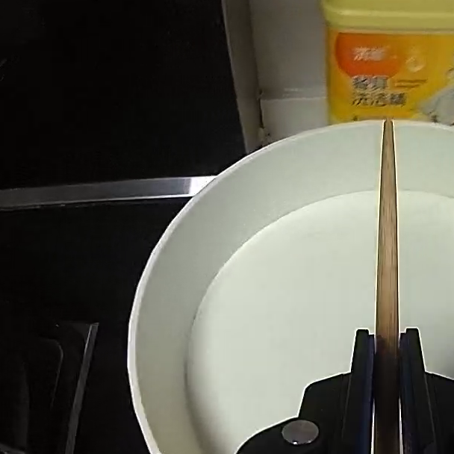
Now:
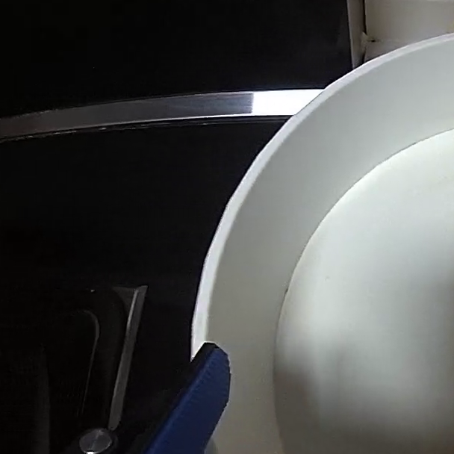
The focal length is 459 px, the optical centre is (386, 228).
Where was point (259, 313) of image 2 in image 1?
[175, 330]
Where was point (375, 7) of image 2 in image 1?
[266, 107]
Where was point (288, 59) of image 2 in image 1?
[199, 152]
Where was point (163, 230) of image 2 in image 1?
[110, 283]
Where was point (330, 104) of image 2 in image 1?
[219, 188]
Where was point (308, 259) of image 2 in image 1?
[210, 297]
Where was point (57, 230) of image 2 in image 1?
[26, 284]
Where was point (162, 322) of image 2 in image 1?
[110, 349]
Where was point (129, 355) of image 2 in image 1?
[86, 374]
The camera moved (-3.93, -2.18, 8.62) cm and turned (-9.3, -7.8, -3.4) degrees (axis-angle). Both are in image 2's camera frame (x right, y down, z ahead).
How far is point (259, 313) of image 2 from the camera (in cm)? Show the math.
Same point in image 1: (175, 330)
Lens distortion: too large to triangulate
Estimated depth ~ 17.4 cm
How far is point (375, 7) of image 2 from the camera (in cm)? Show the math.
Same point in image 1: (266, 107)
Lens distortion: too large to triangulate
Estimated depth ~ 31.1 cm
